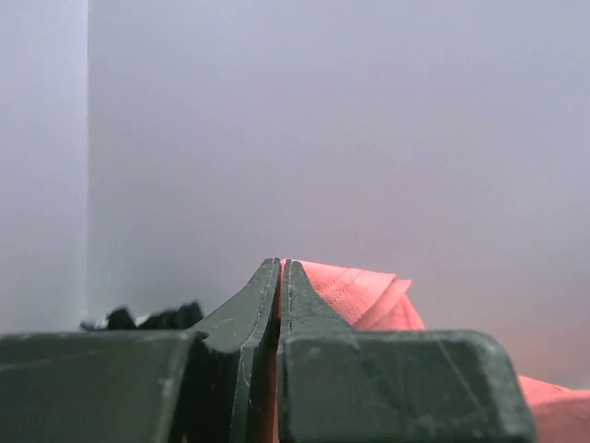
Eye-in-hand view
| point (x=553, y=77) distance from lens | 58.3 cm |
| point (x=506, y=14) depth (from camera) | 53.8 cm |
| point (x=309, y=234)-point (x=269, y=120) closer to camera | Point (x=269, y=120) |
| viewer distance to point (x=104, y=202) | 64.3 cm |
